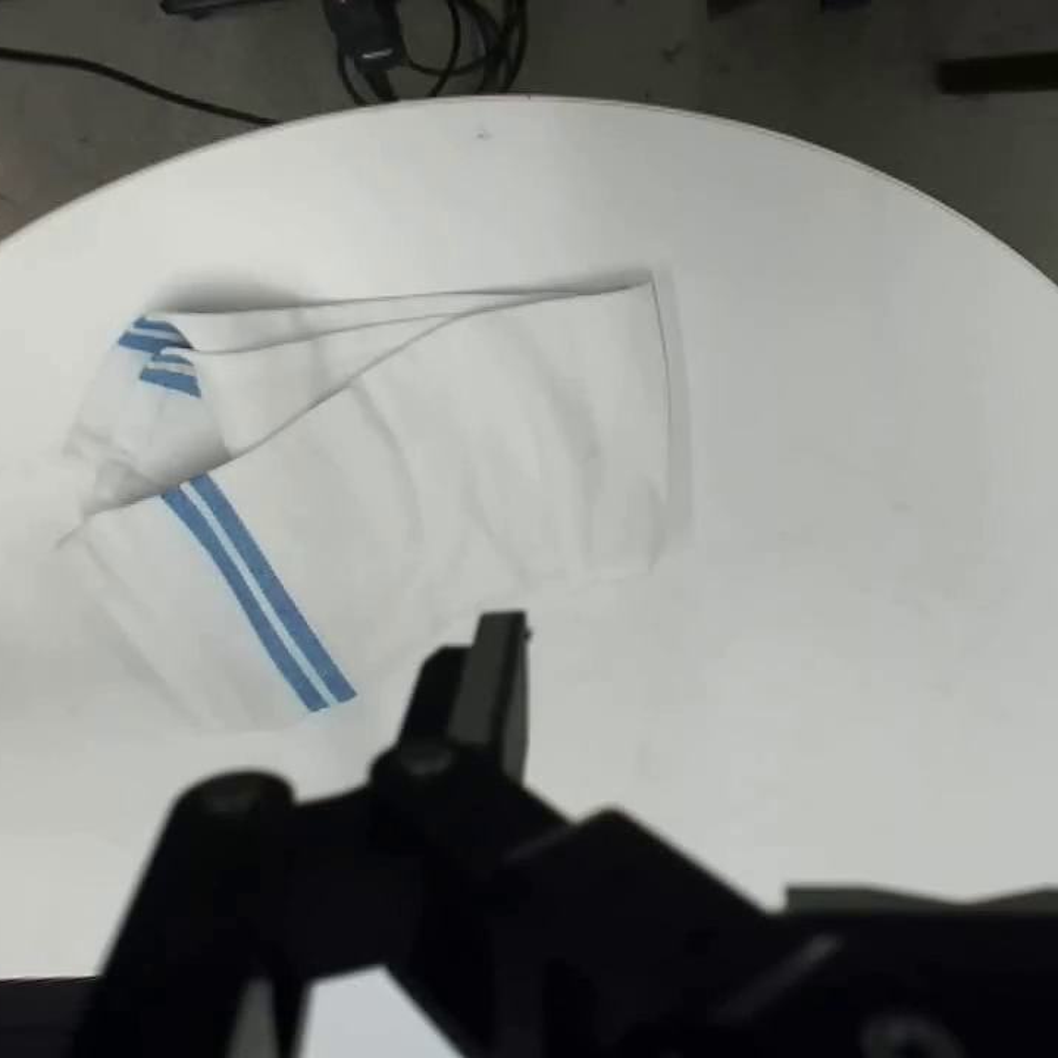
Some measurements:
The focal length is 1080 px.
Q: Please work out how wide the towel seen at [387, 465] is.
(A) 0.127 metres
(B) 0.184 metres
A: (B) 0.184 metres
Q: how long the towel seen at [387, 465] is?
(A) 0.586 metres
(B) 0.280 metres
A: (B) 0.280 metres
Q: What depth would a depth sensor at the camera report for the towel seen at [387, 465]?
(A) 0.507 metres
(B) 0.314 metres
A: (A) 0.507 metres
